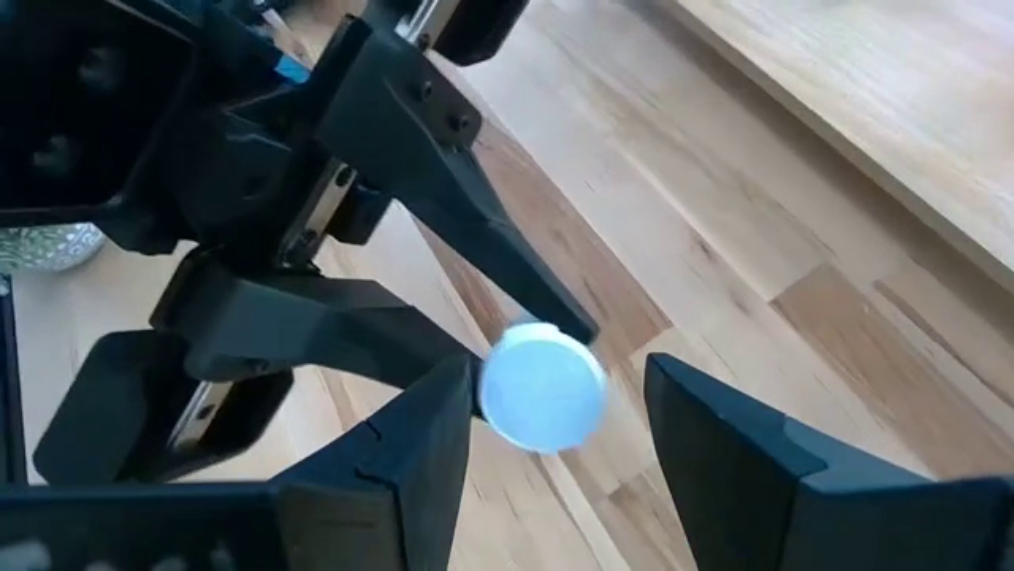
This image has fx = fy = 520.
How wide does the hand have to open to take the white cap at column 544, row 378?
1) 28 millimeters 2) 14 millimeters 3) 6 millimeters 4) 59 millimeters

1

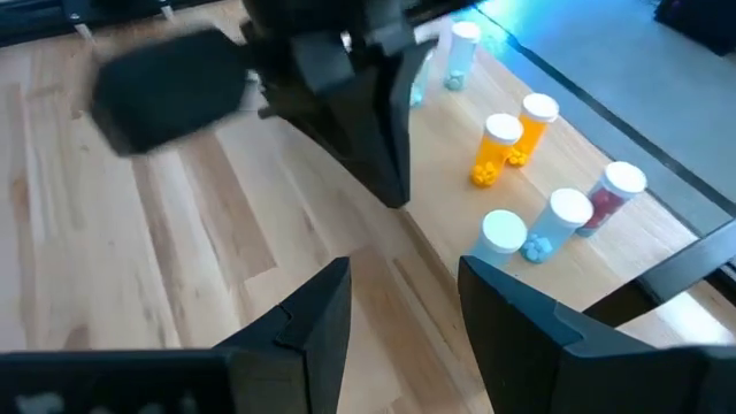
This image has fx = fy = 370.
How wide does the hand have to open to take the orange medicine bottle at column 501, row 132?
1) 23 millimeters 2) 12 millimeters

1

